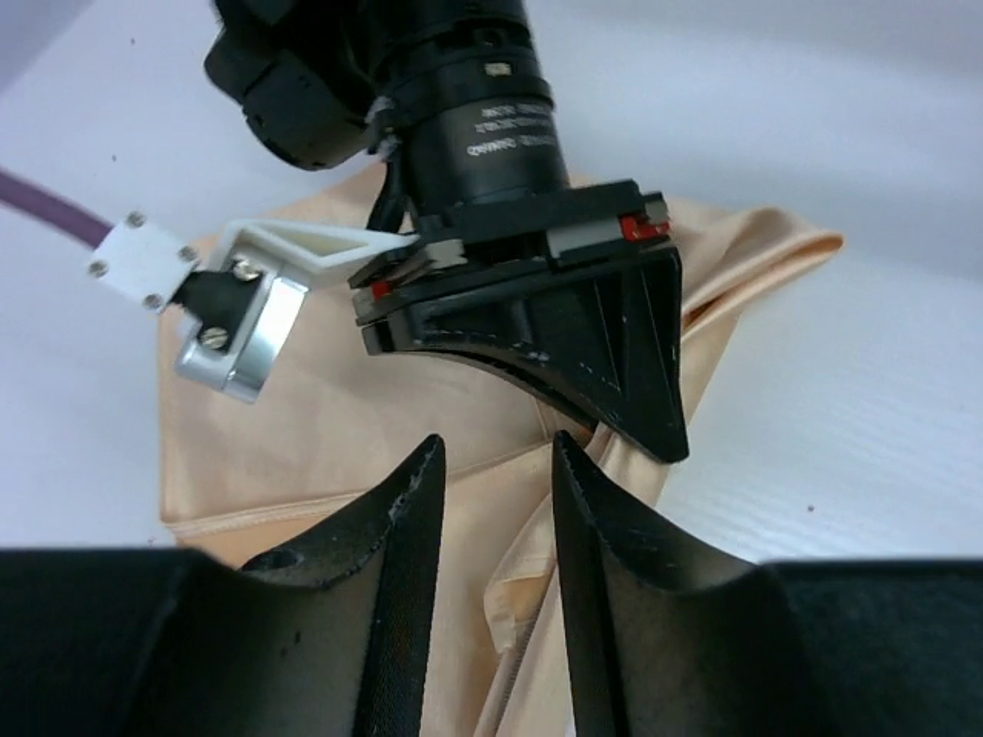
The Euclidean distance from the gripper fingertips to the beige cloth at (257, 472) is 17.4 cm.
